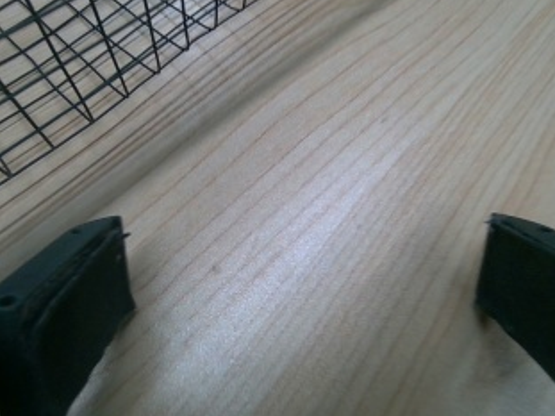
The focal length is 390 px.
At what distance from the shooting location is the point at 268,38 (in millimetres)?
137

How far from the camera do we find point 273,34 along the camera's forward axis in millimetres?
137

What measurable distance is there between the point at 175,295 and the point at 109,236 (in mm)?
28

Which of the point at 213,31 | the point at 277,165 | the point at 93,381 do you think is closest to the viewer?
the point at 93,381

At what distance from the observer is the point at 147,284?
0.10 m

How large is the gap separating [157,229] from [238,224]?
0.072 ft

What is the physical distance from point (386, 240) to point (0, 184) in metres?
0.11

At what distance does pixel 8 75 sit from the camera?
0.13 metres

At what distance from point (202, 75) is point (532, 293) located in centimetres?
10.9

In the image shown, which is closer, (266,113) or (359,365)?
(359,365)

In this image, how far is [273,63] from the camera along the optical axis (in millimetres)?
132

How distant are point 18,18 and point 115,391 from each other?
137 millimetres

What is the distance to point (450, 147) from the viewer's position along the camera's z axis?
120 mm

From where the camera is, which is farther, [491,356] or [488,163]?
[488,163]

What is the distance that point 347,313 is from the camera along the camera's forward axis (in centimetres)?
9.8

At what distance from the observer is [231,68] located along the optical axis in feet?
0.43

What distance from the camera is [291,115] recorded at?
12.3cm

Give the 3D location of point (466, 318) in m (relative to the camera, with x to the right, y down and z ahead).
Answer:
(0.047, 0.028, 0.098)

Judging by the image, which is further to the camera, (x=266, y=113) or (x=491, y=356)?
(x=266, y=113)

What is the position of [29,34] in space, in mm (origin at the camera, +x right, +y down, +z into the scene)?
(-89, -62, 135)

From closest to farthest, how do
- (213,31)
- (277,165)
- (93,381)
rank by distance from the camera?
(93,381)
(277,165)
(213,31)

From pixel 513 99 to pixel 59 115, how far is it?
0.14m

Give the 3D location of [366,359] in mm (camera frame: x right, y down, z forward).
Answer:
(21, 36, 93)
